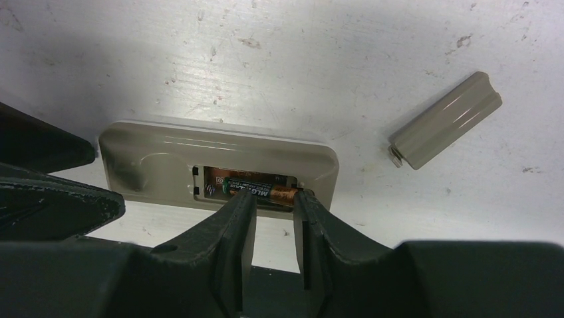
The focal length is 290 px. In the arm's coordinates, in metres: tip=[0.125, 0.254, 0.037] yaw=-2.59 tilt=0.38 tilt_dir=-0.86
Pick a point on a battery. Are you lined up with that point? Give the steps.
Battery: at (260, 193)
Spot straight below the gripper: (275, 188)
Offset right in the picture ≈ -0.007 m
Offset up in the picture ≈ -0.002 m
Picture right, in the arm's axes = (cos(yaw), sin(yaw)) = (cos(-2.59), sin(-2.59)) = (-0.852, -0.524)
Picture up, in the arm's axes = (-sin(yaw), cos(yaw)) = (0.524, -0.852)
Move = offset right × picture right + offset up × picture up = -0.007 × (-0.852, -0.524) + (-0.002) × (0.524, -0.852) = (0.005, 0.005) m
New position = tip + move = (0.125, 0.254) + (0.005, 0.005) = (0.130, 0.259) m
Distance to move = √(0.005² + 0.005²) = 0.007 m
Lined up (within 0.02 m)? 0.007 < 0.02, so yes
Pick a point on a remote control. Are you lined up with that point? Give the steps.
Remote control: at (220, 152)
Spot straight below the gripper: (275, 188)
Offset right in the picture ≈ -0.028 m
Offset up in the picture ≈ 0.019 m
Picture right, in the arm's axes = (cos(yaw), sin(yaw)) = (cos(-2.59), sin(-2.59)) = (-0.852, -0.524)
Picture up, in the arm's axes = (-sin(yaw), cos(yaw)) = (0.524, -0.852)
Move = offset right × picture right + offset up × picture up = -0.028 × (-0.852, -0.524) + 0.019 × (0.524, -0.852) = (0.034, -0.002) m
New position = tip + move = (0.125, 0.254) + (0.034, -0.002) = (0.159, 0.252) m
Distance to move = √(0.034² + (-0.002)²) = 0.034 m
Lined up (within 0.02 m)? 0.034 ≥ 0.02, so no
